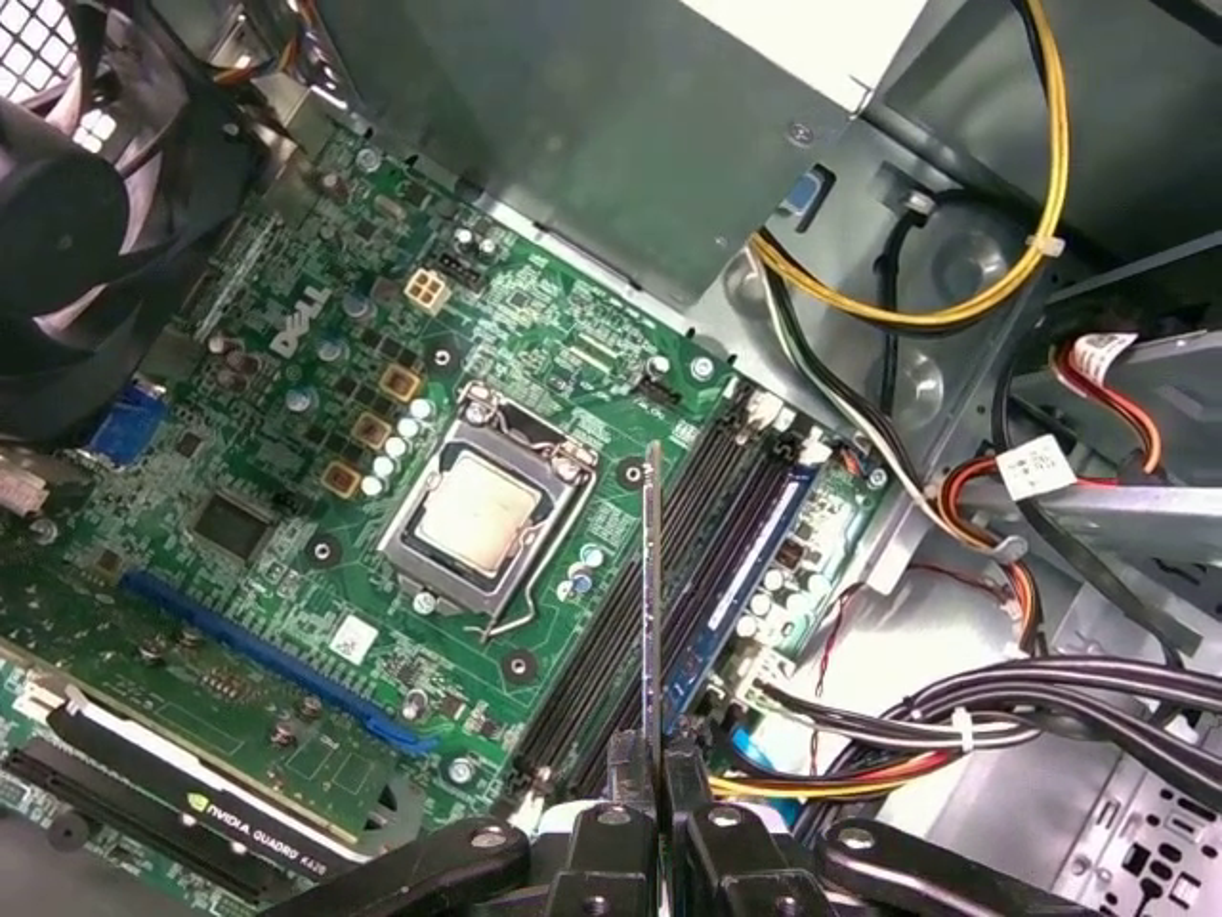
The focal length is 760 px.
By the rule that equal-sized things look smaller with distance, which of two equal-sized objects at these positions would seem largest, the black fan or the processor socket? The black fan
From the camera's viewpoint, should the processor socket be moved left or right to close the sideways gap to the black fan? Left
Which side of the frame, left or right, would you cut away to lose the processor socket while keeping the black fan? Right
